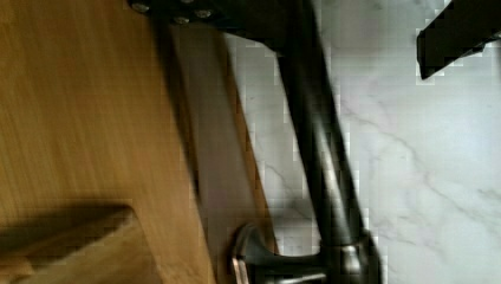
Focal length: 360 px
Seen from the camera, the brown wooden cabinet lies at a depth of 12.9 cm.
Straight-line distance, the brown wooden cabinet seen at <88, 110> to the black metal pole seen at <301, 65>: 8.7 cm.
